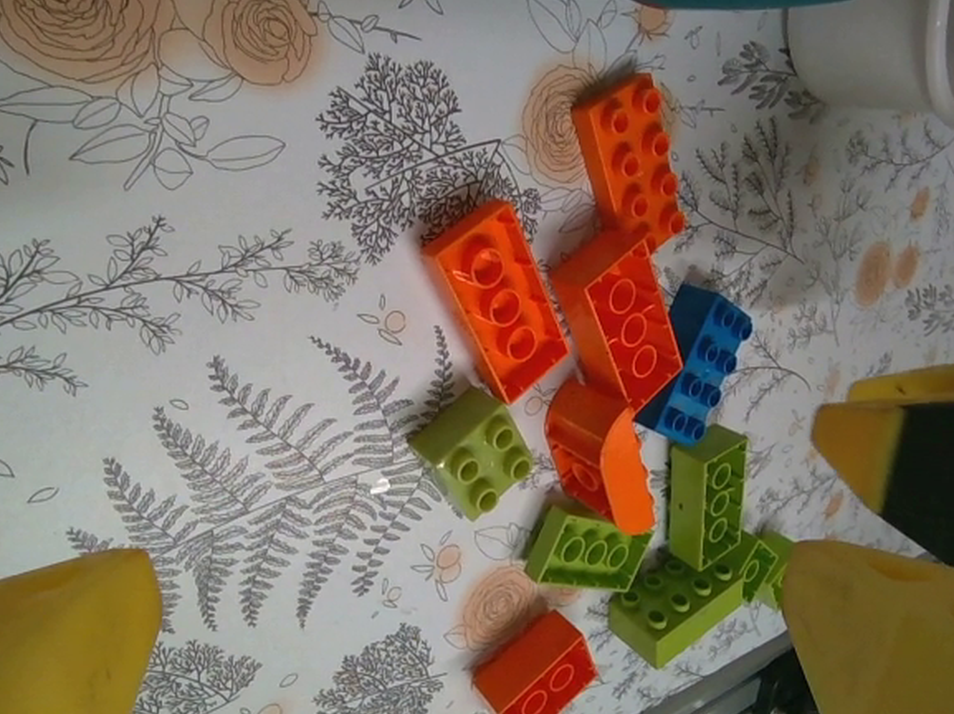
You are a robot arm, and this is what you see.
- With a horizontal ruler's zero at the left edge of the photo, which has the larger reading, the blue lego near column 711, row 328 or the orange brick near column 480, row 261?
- The blue lego
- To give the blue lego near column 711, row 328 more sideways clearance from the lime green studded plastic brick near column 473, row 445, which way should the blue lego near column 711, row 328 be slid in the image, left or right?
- Right
